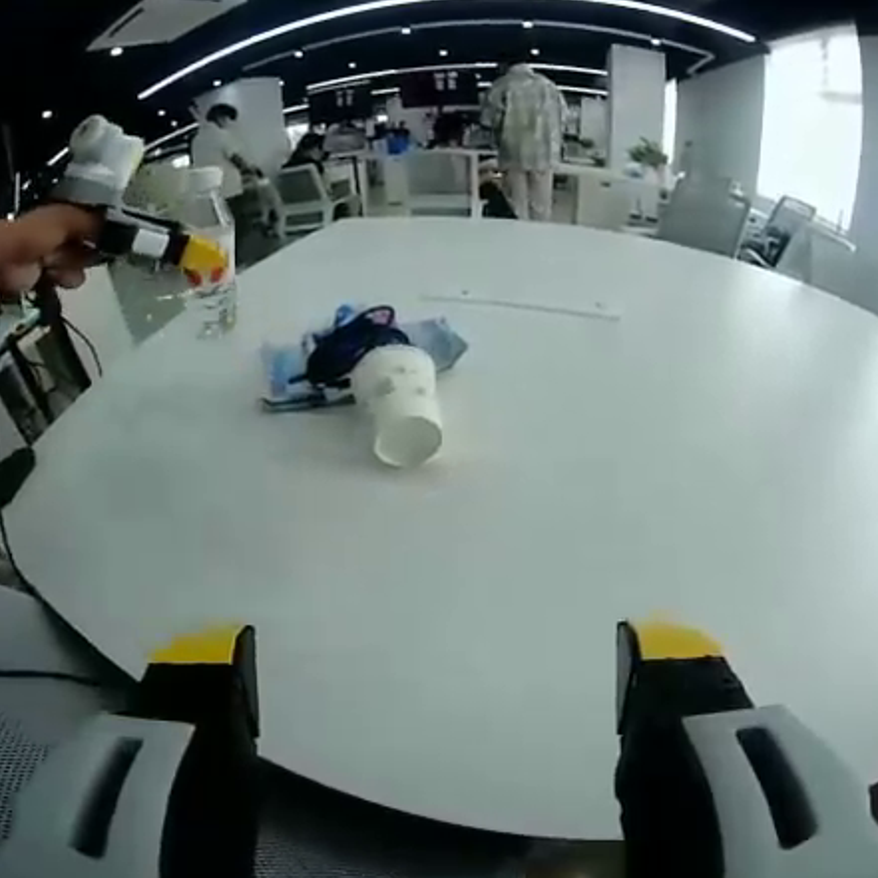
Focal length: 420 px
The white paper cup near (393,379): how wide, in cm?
roughly 5.4 centimetres

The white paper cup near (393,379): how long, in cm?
roughly 9.7 centimetres

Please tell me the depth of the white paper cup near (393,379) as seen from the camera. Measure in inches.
roughly 12.4 inches

